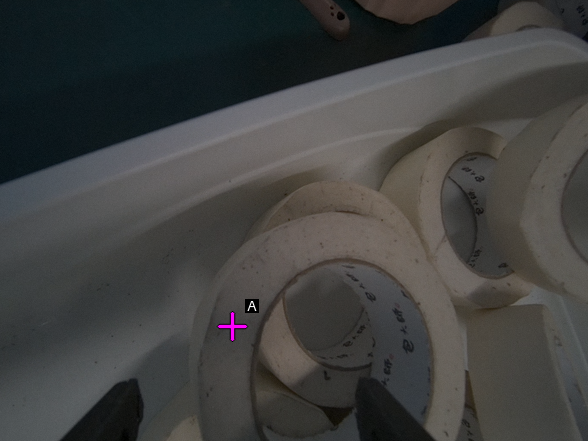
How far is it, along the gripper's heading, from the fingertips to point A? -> 7 mm
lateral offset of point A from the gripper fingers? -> left: 7 mm
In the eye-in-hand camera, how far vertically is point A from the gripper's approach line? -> up: 13 mm
